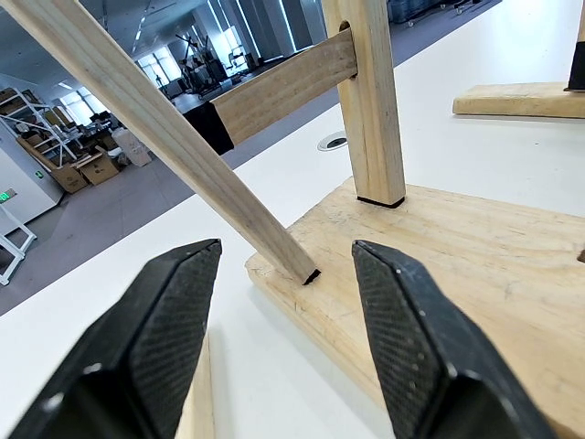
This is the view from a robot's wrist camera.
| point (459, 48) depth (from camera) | 50.8cm. |
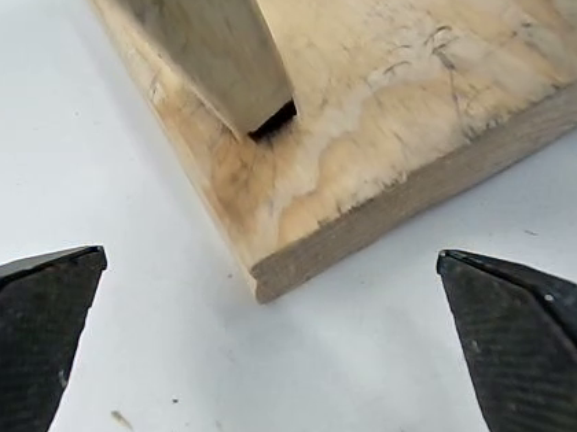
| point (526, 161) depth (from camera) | 12.9cm. |
